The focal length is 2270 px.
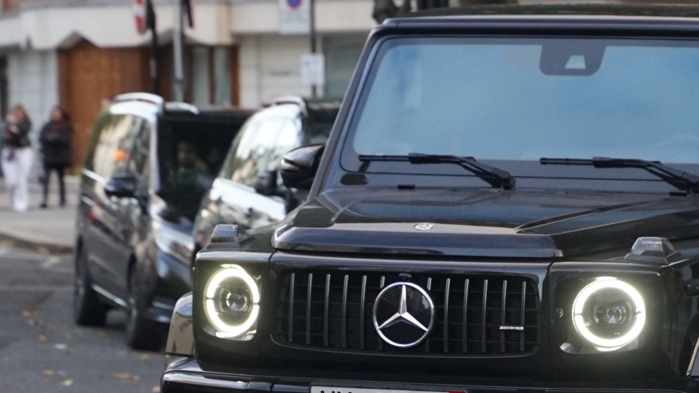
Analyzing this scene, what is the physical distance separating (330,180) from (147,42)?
3998 centimetres

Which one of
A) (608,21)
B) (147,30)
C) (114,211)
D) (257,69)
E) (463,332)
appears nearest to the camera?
(463,332)

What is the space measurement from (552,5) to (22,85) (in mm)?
46219

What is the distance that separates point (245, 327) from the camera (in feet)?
22.8

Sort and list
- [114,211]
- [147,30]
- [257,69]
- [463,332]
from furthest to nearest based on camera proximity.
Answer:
[257,69] → [147,30] → [114,211] → [463,332]

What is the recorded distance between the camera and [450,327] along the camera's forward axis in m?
6.65

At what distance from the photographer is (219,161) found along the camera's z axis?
55.4 ft

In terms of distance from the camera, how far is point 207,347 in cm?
707

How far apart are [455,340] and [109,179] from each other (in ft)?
34.6

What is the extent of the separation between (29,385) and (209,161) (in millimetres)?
3417

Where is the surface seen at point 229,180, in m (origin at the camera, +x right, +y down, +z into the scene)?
(-0.78, -0.10, 14.95)

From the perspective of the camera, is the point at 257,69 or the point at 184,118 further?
the point at 257,69

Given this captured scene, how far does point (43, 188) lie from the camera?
4326cm

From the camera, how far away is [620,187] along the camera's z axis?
24.3 feet

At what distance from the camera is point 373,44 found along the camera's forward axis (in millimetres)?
8128

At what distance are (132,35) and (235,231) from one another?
41280 mm

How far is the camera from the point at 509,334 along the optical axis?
21.7 ft

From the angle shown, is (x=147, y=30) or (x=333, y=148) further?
(x=147, y=30)

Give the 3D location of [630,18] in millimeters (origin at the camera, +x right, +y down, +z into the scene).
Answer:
(970, -618, 7833)

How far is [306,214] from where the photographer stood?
729cm

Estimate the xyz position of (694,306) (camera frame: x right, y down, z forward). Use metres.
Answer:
(1.03, 0.33, 6.74)

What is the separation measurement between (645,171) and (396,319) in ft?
4.00
